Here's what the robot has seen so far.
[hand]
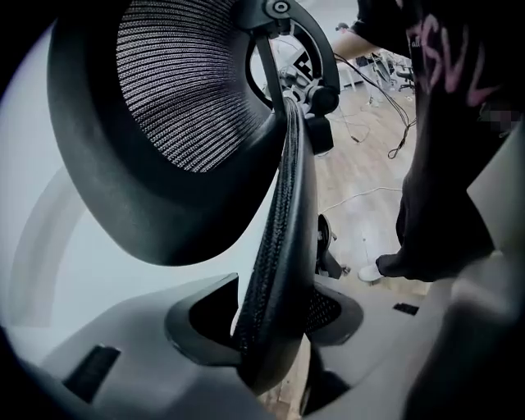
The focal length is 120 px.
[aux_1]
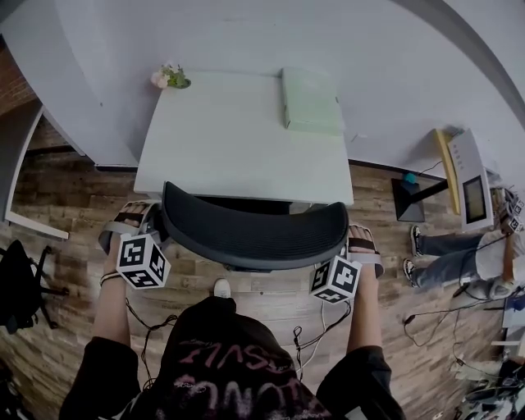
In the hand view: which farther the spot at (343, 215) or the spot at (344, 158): The spot at (344, 158).
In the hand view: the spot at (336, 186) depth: 119.5 centimeters.
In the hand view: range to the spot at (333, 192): 117.6 centimeters.
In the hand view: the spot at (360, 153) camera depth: 117.5 centimeters.
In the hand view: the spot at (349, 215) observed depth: 98.0 centimeters.
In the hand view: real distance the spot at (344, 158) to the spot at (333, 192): 53.6 centimeters.
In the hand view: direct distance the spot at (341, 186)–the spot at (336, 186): 6.1 centimeters.
